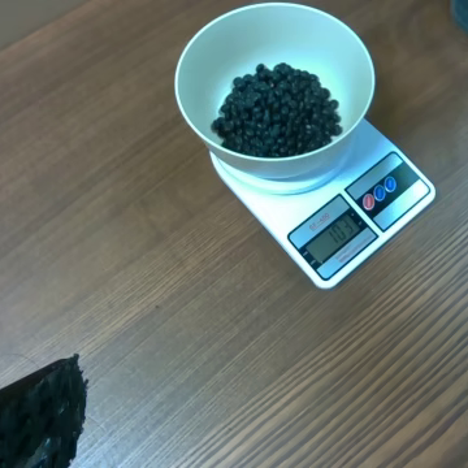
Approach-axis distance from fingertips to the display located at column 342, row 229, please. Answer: 28.3 cm
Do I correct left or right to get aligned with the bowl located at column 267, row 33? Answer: left
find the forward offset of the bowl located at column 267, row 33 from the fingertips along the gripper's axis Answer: 37.2 cm
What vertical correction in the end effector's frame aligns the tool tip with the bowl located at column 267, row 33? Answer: up 6.9 cm
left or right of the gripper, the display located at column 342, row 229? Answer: right
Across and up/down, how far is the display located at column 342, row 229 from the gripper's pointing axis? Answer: right 4.8 cm, then down 9.5 cm
